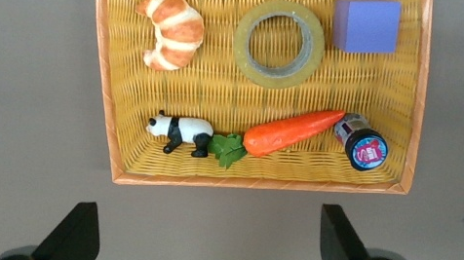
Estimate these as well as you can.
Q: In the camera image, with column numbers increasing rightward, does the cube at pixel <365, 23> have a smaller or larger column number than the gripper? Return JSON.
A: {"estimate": "larger"}
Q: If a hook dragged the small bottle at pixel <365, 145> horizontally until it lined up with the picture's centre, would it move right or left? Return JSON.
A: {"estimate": "left"}
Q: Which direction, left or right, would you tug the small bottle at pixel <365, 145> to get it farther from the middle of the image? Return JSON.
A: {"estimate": "right"}
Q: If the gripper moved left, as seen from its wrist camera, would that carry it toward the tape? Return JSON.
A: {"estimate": "no"}
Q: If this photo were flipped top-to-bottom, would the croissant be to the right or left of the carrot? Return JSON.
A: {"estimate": "left"}
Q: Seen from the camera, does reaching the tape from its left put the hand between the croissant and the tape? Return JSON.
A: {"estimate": "yes"}
